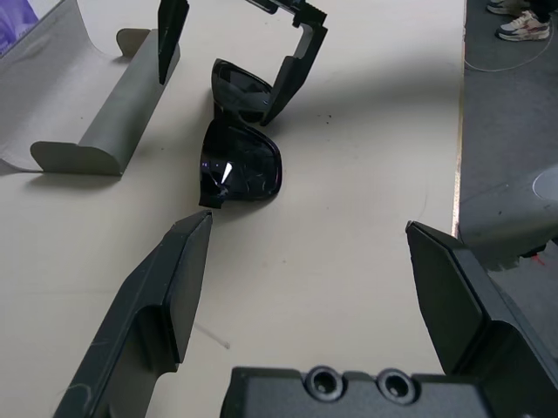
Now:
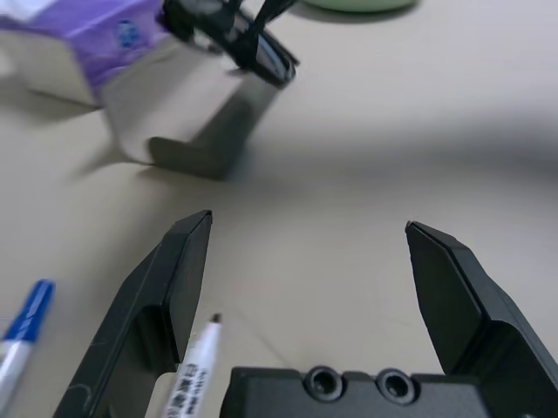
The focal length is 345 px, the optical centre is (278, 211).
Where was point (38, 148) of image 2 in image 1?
out of view
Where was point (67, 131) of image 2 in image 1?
out of view
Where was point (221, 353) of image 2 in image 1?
hidden
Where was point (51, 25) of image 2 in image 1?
out of view
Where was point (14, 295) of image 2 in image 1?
out of view
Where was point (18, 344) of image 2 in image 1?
out of view
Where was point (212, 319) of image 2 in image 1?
hidden
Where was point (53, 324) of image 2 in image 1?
out of view
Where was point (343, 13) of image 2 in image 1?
out of view
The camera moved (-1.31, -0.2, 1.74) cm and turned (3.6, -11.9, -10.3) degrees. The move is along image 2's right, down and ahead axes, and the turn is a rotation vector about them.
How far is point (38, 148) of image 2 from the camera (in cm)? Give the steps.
In image 1: out of view, so can't triangulate
Depth by eye ≈ 29.9 cm
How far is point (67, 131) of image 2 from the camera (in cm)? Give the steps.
In image 1: out of view, so can't triangulate
Depth by eye ≈ 31.2 cm
